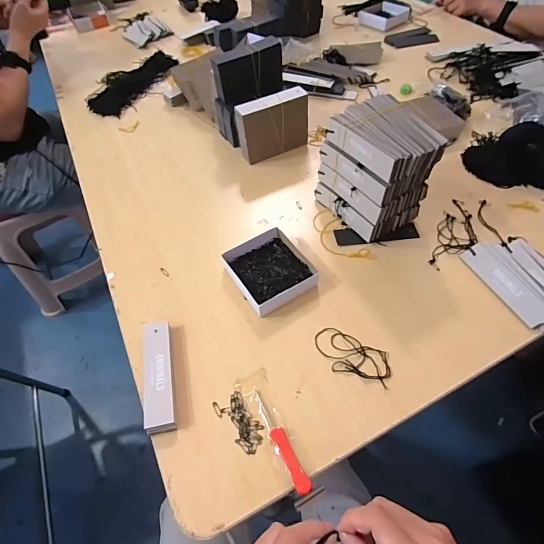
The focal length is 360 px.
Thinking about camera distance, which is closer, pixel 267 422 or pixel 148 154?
pixel 267 422

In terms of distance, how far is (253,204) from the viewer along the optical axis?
594mm

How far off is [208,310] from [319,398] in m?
0.183

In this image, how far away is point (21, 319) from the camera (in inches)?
51.10

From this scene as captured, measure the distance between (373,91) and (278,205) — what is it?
0.412 metres

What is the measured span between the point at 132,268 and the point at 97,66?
70.7 centimetres

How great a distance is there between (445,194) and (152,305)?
1.632 ft

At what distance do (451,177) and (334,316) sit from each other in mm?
359

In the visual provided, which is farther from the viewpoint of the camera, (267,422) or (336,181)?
(336,181)

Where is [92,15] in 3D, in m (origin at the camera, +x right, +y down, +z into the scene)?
(-0.545, -0.780, 1.053)

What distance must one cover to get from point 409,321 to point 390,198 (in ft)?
0.535

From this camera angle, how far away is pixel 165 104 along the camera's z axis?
778mm

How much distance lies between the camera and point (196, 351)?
0.446 metres

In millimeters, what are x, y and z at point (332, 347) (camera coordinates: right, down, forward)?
(74, 93, 441)

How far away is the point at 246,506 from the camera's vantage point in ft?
1.157

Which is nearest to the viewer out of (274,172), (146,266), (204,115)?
(146,266)

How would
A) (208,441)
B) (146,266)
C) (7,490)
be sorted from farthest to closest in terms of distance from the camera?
(7,490), (146,266), (208,441)

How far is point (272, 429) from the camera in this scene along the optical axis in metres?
0.388

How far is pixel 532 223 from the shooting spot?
0.544m

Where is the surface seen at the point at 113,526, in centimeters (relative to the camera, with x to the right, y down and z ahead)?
(-42.9, 68.6, 97.1)

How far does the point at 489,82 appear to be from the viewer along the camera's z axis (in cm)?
76.8

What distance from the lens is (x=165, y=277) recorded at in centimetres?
51.4

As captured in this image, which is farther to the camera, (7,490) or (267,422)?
(7,490)
